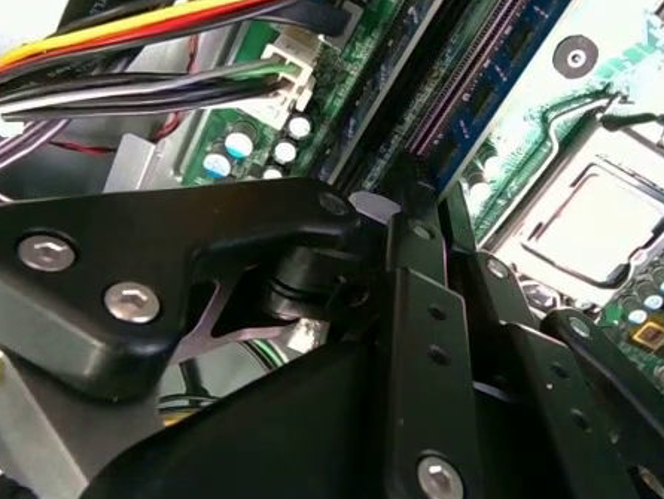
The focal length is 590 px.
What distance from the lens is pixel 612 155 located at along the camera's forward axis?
0.531 ft

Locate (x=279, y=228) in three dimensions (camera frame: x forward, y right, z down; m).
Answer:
(0.104, -0.009, -0.004)

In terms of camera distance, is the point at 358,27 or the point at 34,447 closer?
the point at 34,447

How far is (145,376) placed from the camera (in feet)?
0.244

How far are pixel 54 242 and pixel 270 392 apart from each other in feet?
0.113

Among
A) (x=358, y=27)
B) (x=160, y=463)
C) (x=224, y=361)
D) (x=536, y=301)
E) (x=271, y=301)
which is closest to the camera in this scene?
(x=160, y=463)

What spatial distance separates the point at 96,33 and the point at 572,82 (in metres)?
0.118

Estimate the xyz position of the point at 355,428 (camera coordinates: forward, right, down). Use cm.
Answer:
(7.8, 0.3, 2.3)

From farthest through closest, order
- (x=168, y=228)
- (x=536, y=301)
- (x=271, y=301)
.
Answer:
(x=536, y=301) → (x=271, y=301) → (x=168, y=228)

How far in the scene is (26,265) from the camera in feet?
0.243

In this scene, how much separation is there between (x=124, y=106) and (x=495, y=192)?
0.107 metres

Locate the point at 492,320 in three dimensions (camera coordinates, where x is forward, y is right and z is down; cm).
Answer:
(11.0, 3.0, 1.4)

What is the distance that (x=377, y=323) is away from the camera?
0.099 meters

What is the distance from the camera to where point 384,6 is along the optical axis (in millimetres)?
149

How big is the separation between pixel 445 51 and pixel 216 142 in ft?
0.228

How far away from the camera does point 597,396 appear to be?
0.357 feet

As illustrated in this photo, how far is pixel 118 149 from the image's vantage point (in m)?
0.186

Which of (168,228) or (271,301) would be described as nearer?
(168,228)

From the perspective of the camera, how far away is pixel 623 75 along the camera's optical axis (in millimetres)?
153

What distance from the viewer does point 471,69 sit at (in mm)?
151

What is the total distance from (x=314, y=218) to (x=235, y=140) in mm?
65

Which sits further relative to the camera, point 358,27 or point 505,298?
point 358,27

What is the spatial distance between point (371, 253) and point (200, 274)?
39 mm
